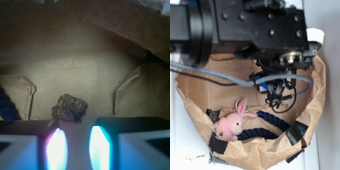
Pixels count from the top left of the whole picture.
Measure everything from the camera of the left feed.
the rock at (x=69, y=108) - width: 3.7cm
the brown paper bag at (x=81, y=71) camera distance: 14.2cm
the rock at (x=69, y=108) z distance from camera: 14.0cm
